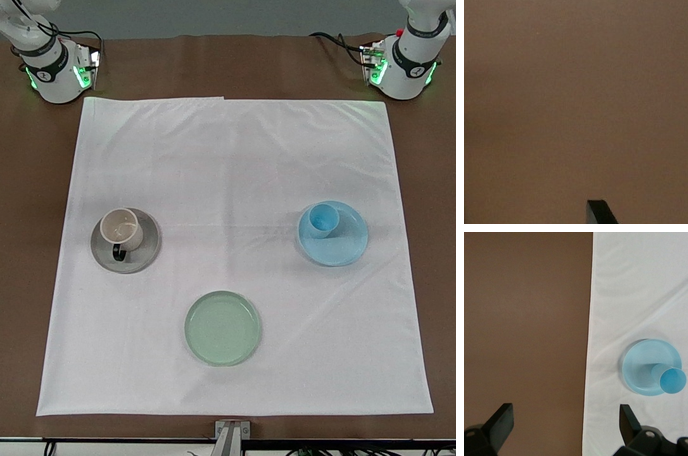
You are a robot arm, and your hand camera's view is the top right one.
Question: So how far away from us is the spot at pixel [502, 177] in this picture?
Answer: That's 26.6 in.

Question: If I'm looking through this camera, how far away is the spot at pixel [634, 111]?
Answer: Around 26.8 in.

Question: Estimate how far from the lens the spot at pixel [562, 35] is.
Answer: Close to 24.7 in.

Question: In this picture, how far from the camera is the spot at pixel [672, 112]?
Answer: Somewhere near 27.2 in.

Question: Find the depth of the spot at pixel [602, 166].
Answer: 27.5 in or so.

